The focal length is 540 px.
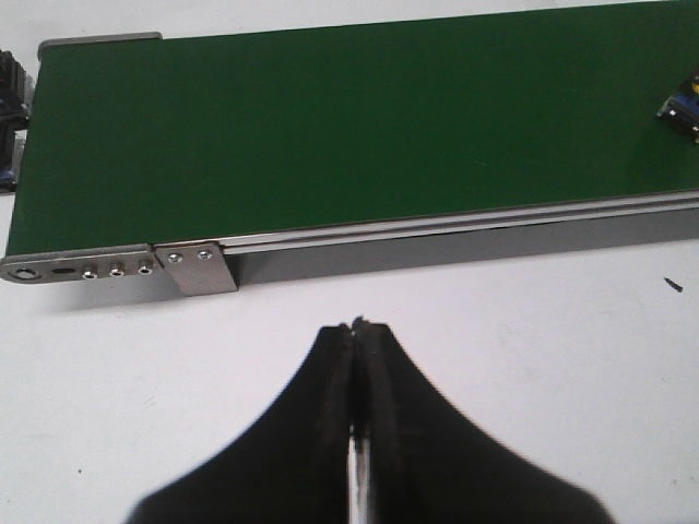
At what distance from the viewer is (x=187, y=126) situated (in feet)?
1.07

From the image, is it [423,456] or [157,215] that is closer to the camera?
[423,456]

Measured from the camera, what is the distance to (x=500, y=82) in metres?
0.35

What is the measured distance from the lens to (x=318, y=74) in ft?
1.14

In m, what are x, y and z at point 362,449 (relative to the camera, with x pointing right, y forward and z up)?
(0.002, 0.104, -0.040)

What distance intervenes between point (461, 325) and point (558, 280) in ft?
0.25

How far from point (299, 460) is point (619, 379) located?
0.33m

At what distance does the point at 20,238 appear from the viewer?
0.948 feet

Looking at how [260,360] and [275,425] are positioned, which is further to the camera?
[260,360]

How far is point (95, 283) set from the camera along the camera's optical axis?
0.35 meters

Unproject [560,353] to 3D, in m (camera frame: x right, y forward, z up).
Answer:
(0.133, 0.341, -0.071)

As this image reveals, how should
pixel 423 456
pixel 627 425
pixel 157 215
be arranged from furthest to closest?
pixel 627 425 → pixel 157 215 → pixel 423 456

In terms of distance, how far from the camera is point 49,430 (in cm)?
31.2

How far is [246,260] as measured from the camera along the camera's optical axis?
36.3 cm

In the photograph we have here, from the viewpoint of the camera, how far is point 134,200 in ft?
0.99

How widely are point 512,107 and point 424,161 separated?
70 mm

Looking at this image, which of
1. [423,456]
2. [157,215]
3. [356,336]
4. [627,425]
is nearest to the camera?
[423,456]

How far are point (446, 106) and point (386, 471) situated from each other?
0.30 meters

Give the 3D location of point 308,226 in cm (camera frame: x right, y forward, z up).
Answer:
(-2.3, 29.6, 0.8)

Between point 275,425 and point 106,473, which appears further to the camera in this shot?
point 106,473

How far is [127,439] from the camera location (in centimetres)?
31.1

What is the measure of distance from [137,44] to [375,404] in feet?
1.13

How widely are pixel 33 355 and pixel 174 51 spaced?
209 mm
